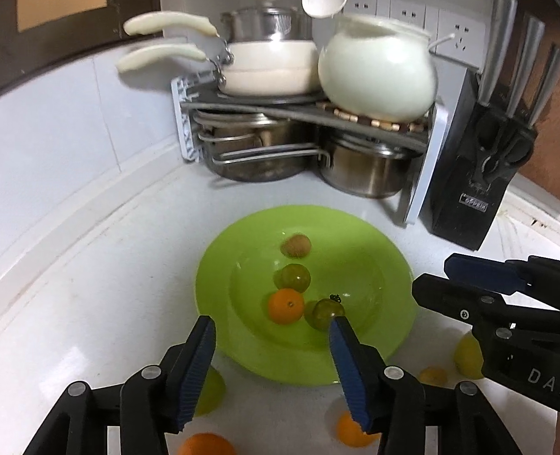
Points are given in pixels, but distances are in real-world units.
How far is pixel 192,341 to pixel 406,67? Tell me briefly. Answer: About 30.6 cm.
Are the camera and pixel 457,369 more than 9 cm apart? (yes/no) Answer: yes
How far is pixel 458,354 from me, looking through this camera? Tell me briefly. Answer: Pixel 458,354 sits about 17.8 cm away.
Depth to pixel 406,67, please. Tell me briefly. Answer: I'd estimate 22.6 cm.
What's the range from the camera to pixel 442,102? Tell me briefly. Answer: Close to 27.5 cm.
How much larger is the depth of pixel 487,280 than that of pixel 192,341? Tell me briefly. Answer: My estimate is 3.4 cm.
